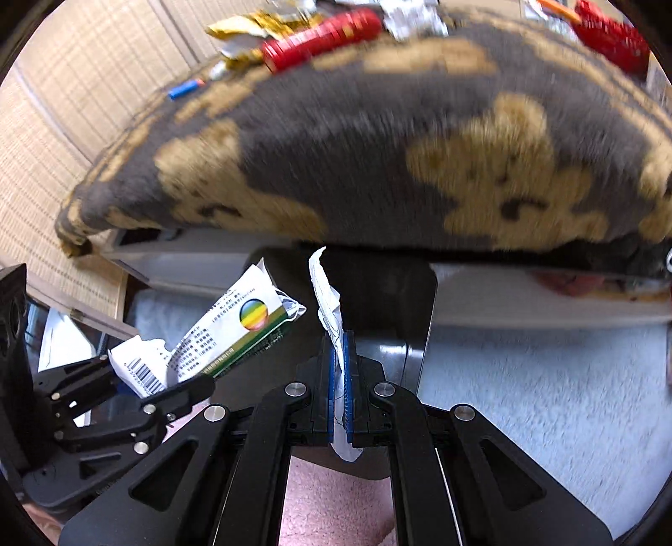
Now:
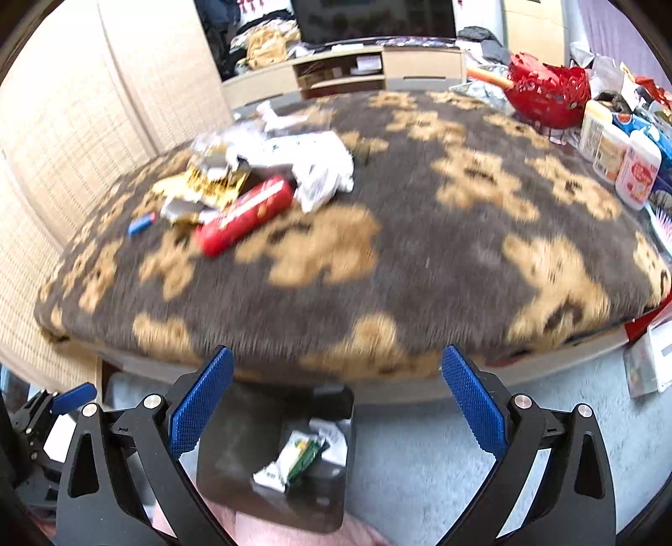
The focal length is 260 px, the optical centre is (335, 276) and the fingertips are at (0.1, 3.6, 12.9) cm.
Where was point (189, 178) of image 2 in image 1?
[254, 19]
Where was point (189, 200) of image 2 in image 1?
[255, 34]
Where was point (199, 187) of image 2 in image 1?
[266, 26]
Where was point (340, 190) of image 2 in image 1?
[434, 33]
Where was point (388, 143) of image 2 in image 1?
[472, 24]
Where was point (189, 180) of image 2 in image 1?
[254, 20]
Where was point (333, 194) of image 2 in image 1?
[428, 30]
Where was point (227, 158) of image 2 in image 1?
[300, 5]
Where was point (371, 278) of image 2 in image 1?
[497, 74]
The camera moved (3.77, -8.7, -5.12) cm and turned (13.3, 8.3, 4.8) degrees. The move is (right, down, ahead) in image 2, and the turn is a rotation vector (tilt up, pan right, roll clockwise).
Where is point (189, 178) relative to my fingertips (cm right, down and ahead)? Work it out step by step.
Same point in image 1: (254, 19)
Lens distortion: too large to triangulate
Depth ~ 21.7 cm
Right of the camera ~ -14.6 cm
Down from the camera ~ -9.8 cm
From the fingertips = (right, down, depth) - fingertips = (-14.6, -9.8, 21.7) - (0.1, 3.6, 12.9) = (-14.7, -13.4, 8.8) cm
Would closing now pinch that exact spot? no
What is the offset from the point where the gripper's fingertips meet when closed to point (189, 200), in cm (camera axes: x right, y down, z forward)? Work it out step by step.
Same point in image 1: (255, 34)
Lens distortion: too large to triangulate
Depth ~ 22.5 cm
Right of the camera ~ -14.8 cm
Down from the camera ~ -7.7 cm
From the fingertips = (right, down, depth) - fingertips = (-14.8, -7.7, 22.5) - (0.1, 3.6, 12.9) = (-14.9, -11.3, 9.6) cm
Would closing now pinch that exact spot? no
